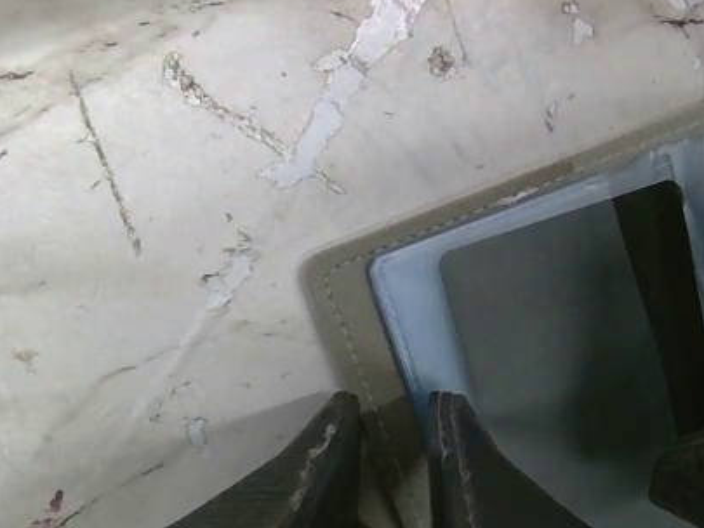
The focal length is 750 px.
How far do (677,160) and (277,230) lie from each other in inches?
3.39

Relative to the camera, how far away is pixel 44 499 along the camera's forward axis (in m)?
0.143

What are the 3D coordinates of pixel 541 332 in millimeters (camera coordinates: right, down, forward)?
(40, 14, 154)

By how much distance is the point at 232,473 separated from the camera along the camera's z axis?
149 millimetres

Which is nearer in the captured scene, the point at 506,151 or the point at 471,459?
the point at 471,459

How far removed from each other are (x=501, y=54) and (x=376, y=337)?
61 mm

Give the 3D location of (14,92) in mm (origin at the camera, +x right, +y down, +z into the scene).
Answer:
(-56, -28, 135)

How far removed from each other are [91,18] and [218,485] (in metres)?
0.088

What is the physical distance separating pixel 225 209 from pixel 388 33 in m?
0.045

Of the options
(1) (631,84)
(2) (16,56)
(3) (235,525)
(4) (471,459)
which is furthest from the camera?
(1) (631,84)

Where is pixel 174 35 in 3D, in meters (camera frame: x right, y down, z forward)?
(-0.030, -0.040, 0.138)

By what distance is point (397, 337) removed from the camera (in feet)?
0.492

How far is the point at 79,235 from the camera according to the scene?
0.139m

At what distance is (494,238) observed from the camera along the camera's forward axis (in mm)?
152

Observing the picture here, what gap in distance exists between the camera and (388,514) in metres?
0.155

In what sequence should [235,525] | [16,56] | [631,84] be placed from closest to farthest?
[235,525] < [16,56] < [631,84]

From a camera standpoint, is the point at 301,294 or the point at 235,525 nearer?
the point at 235,525

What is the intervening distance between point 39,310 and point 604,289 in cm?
11.0

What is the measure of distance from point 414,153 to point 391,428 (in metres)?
0.056

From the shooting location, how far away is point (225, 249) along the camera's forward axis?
14.4 centimetres

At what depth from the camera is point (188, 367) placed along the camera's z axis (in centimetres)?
14.5

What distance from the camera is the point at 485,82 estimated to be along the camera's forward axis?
0.489 feet

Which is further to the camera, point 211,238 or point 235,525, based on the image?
point 211,238
